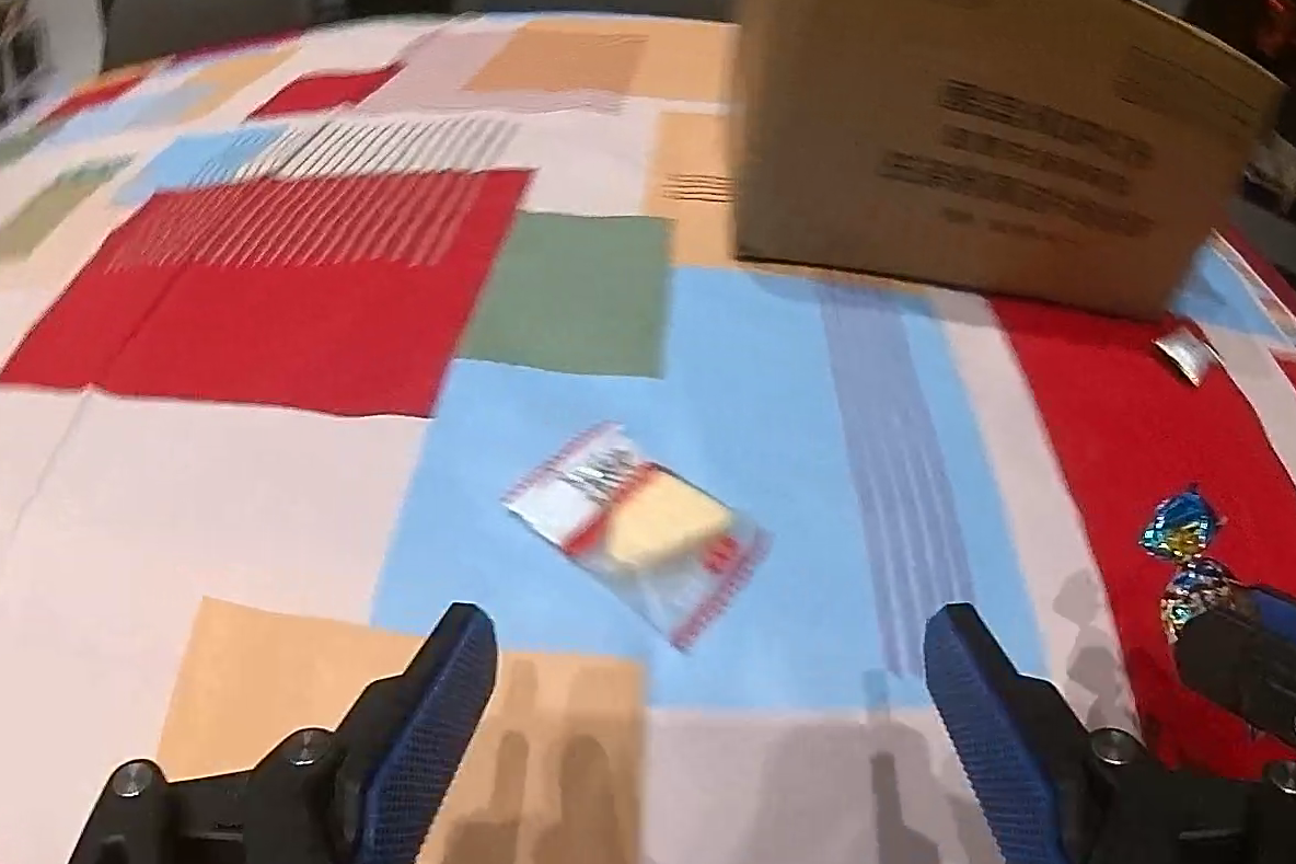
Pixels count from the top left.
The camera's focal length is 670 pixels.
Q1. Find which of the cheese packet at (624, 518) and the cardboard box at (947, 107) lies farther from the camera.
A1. The cardboard box.

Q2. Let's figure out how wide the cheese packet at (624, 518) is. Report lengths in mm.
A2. Roughly 36 millimetres.

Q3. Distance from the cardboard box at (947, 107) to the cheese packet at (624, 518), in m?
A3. Close to 0.186 metres.

